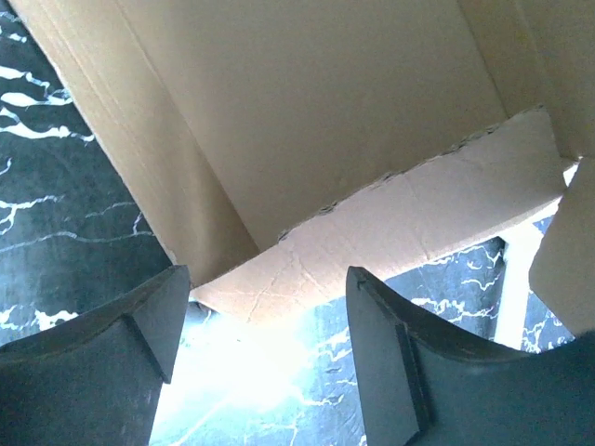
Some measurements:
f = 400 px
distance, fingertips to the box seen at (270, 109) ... 12.5 cm
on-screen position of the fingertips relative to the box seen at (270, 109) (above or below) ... below
